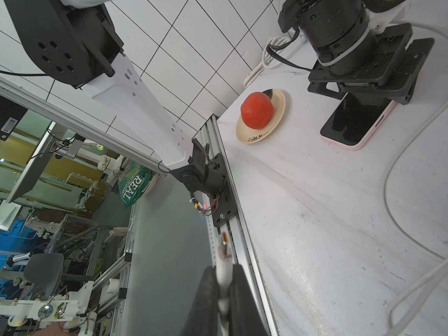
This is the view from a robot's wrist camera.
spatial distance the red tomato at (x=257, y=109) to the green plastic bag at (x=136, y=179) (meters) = 0.579
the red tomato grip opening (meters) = 0.073
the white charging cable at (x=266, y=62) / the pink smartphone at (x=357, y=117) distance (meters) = 0.370
